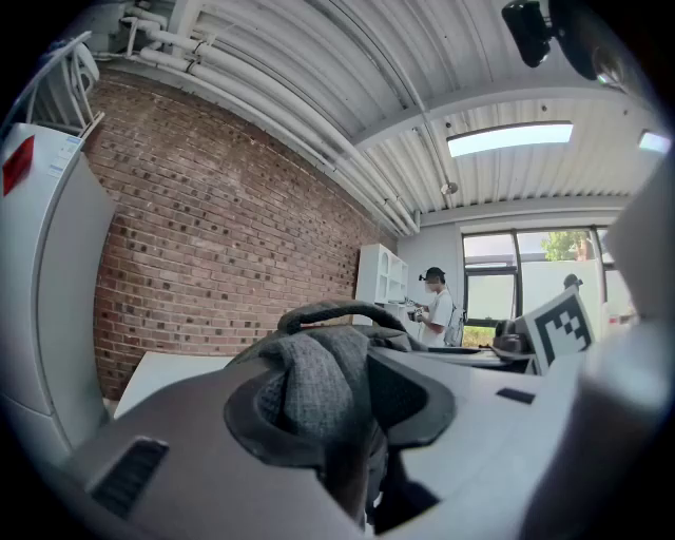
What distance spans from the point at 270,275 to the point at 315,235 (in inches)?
23.06

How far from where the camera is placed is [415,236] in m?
2.739

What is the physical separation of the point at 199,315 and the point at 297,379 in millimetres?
1104

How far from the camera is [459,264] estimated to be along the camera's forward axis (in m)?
2.167

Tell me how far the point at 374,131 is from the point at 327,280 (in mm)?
1540

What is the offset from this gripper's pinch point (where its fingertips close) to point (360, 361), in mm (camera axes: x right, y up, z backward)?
(7, -5, 17)

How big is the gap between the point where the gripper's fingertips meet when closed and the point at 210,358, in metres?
1.171

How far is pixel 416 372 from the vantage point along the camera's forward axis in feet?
0.220

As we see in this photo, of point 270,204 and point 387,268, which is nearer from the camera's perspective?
point 270,204

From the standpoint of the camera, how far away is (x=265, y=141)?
108.3 cm

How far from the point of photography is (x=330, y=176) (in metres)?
1.645

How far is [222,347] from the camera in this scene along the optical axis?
85.8 cm

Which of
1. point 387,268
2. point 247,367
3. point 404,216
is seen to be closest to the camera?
point 247,367

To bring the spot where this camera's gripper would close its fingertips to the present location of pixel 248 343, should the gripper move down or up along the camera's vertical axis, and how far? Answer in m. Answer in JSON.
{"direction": "down", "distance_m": 0.467}

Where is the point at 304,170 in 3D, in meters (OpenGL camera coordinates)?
(-0.319, 0.982, -1.395)

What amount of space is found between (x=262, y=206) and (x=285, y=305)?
2.620 feet

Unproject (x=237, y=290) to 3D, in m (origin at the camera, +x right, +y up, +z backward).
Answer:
(-0.668, -0.137, -0.971)

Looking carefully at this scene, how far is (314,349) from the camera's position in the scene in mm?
90

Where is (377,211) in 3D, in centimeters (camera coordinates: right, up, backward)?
(62.3, 91.7, -234.9)

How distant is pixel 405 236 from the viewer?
2851 mm

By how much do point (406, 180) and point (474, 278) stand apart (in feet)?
6.555

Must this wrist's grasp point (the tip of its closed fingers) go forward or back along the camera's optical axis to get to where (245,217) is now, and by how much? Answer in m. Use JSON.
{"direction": "forward", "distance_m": 0.900}

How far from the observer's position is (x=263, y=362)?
0.264ft

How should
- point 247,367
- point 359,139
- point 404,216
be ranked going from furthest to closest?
point 404,216, point 359,139, point 247,367

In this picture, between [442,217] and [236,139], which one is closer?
[236,139]

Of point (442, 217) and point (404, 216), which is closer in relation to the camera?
point (404, 216)

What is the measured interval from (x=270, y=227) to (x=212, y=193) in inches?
18.83
